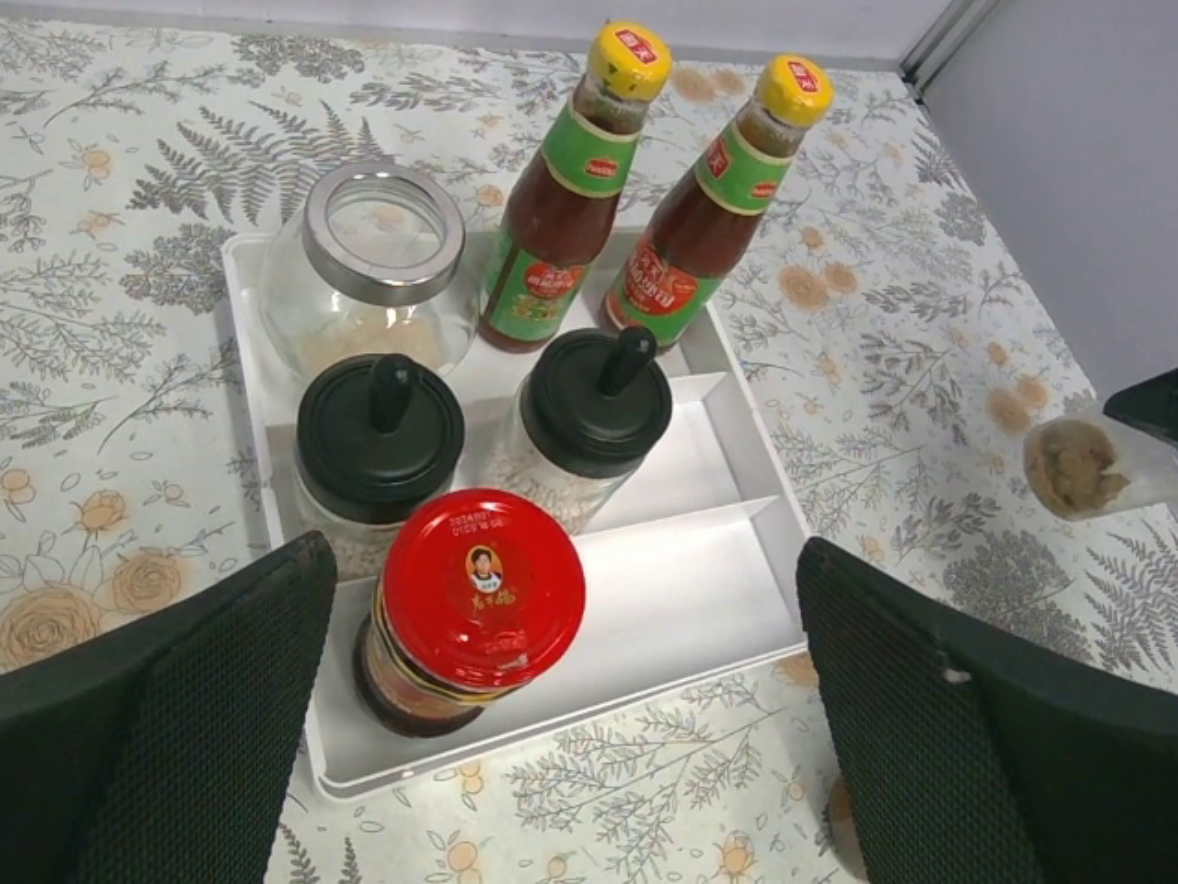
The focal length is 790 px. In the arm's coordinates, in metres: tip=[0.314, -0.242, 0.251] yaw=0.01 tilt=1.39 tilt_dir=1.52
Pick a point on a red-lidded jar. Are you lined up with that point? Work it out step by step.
Red-lidded jar: at (470, 627)
Going straight down, the gripper lands at: (452, 676)
Offset right in the picture ≈ 0.004 m
Offset up in the picture ≈ 0.014 m
Picture right, in the arm's axes = (cos(yaw), sin(yaw)) = (cos(0.01), sin(0.01)) = (1.000, 0.010)
Picture up, in the arm's axes = (-sin(yaw), cos(yaw)) = (-0.010, 1.000)
Move = offset right × picture right + offset up × picture up = 0.004 × (1.000, 0.010) + 0.014 × (-0.010, 1.000) = (0.004, 0.014) m
New position = tip + move = (0.314, -0.242) + (0.004, 0.014) = (0.318, -0.228) m
Length of the move = √(0.004² + 0.014²) = 0.015 m
Lined up (within 0.02 m)? 0.015 < 0.02, so yes
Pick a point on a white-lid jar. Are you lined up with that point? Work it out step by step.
White-lid jar: at (361, 293)
Going straight down, the gripper lands at: (452, 676)
Offset right in the picture ≈ -0.044 m
Offset up in the picture ≈ 0.161 m
Picture right, in the arm's axes = (cos(yaw), sin(yaw)) = (cos(0.01), sin(0.01)) = (1.000, 0.010)
Picture up, in the arm's axes = (-sin(yaw), cos(yaw)) = (-0.010, 1.000)
Move = offset right × picture right + offset up × picture up = -0.044 × (1.000, 0.010) + 0.161 × (-0.010, 1.000) = (-0.046, 0.161) m
New position = tip + move = (0.314, -0.242) + (-0.046, 0.161) = (0.268, -0.081) m
Length of the move = √((-0.046)² + 0.161²) = 0.167 m
Lined up (within 0.02 m)? 0.167 ≥ 0.02, so no
